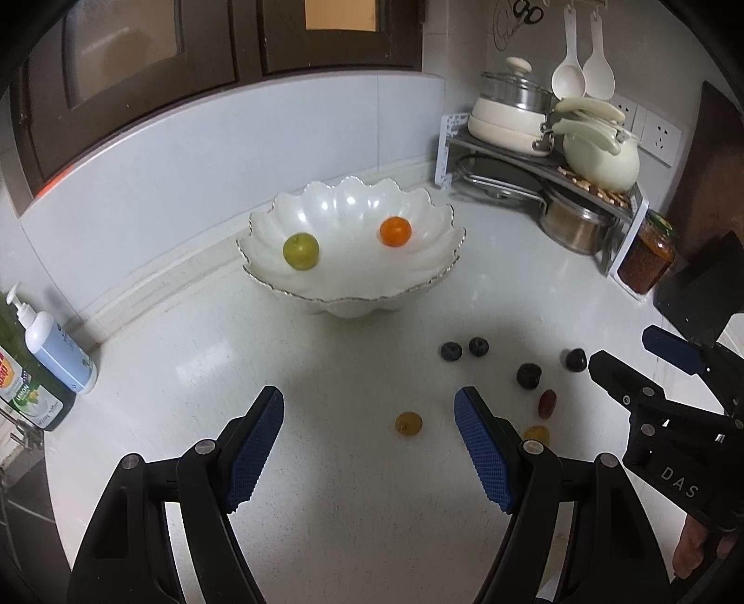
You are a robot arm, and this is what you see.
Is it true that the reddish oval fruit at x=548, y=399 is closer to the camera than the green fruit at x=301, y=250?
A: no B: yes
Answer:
B
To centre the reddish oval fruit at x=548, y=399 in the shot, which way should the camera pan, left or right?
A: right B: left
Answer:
A
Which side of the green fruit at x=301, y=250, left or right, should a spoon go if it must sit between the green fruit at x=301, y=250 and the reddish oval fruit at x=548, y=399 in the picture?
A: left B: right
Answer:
B
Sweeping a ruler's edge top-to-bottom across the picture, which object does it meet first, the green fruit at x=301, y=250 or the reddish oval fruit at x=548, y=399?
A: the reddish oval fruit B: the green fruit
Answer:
B
